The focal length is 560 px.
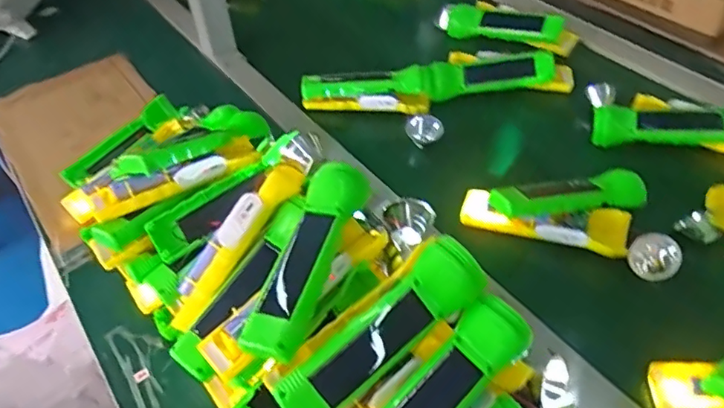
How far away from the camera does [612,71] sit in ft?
2.577

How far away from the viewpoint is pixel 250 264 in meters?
0.464

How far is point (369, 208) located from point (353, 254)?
120mm

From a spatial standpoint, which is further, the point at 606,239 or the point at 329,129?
the point at 329,129

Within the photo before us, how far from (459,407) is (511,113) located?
0.438 metres

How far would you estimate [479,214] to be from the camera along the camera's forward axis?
0.584m

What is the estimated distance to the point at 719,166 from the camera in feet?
2.113

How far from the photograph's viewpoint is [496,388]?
39.3 cm

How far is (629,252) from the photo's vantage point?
538mm

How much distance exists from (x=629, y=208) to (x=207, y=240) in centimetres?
42.1

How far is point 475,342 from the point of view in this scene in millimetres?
385

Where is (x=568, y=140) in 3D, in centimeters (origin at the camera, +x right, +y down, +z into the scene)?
(26.3, -8.1, 71.1)

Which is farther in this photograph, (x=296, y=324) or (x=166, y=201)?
(x=166, y=201)

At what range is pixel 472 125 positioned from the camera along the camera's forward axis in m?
0.703

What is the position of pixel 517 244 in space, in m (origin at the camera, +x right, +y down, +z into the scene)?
(0.165, 0.043, 0.590)

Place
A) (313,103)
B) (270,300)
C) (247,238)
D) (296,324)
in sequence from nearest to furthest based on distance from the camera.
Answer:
(296,324)
(270,300)
(247,238)
(313,103)

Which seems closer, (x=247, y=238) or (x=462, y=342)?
(x=462, y=342)

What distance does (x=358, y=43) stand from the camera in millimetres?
1074

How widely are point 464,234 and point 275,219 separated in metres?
0.218

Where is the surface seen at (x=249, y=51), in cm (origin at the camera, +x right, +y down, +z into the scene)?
(-20.9, -28.3, 103.8)

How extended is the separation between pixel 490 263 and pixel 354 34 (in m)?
0.626

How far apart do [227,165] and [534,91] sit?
43.2 cm

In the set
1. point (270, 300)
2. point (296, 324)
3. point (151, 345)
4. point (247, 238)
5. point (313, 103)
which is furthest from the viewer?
point (313, 103)
